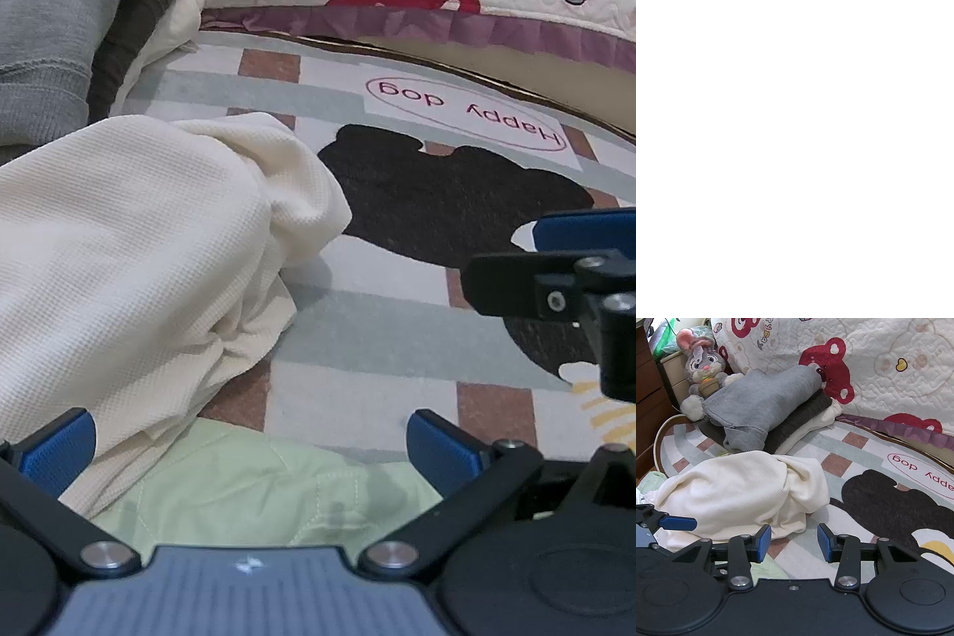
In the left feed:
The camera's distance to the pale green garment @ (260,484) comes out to 252 mm.
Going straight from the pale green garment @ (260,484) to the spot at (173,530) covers 53 mm.
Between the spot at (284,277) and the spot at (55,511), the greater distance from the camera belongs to the spot at (284,277).
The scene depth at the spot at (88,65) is 261 mm.
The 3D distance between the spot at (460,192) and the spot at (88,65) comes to 311 mm.
